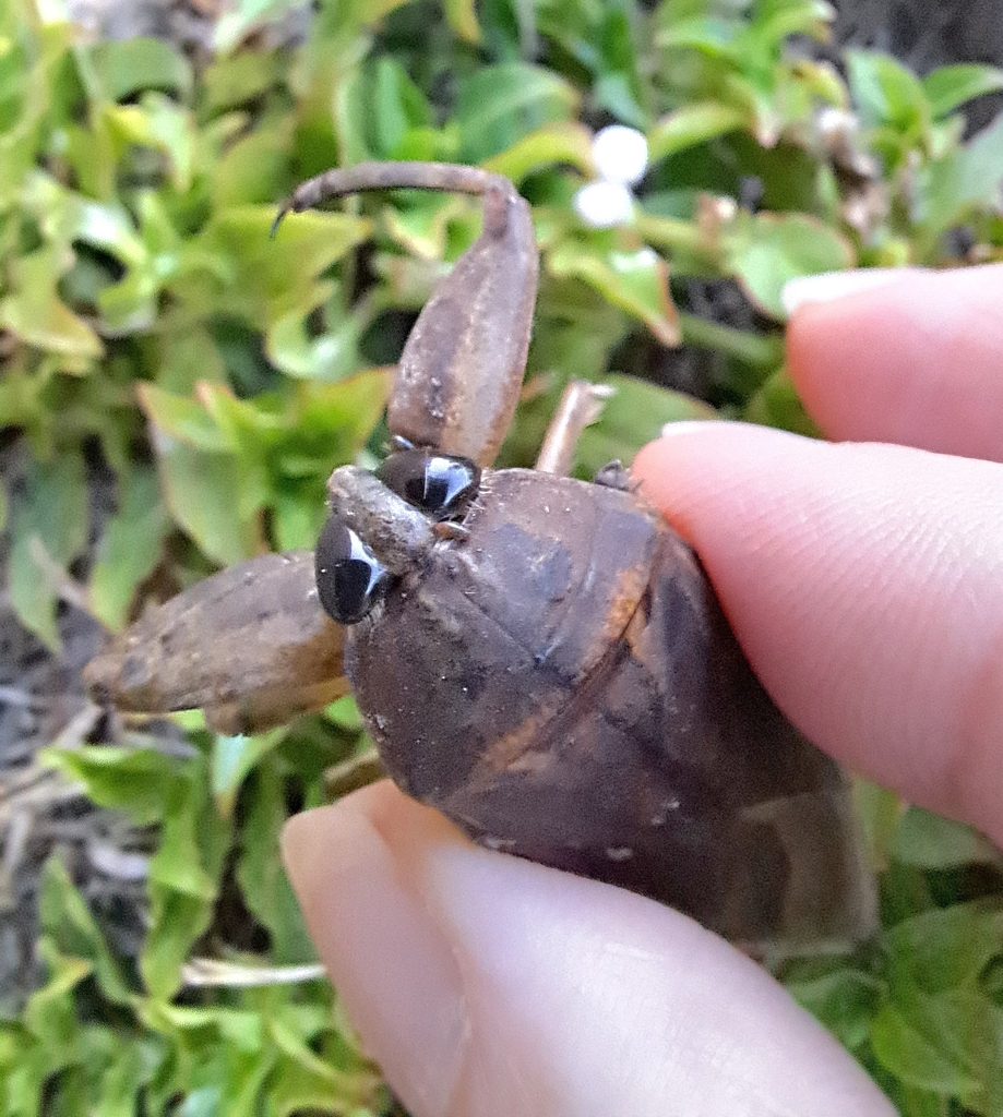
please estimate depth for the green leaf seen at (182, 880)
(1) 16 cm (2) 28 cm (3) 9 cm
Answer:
1
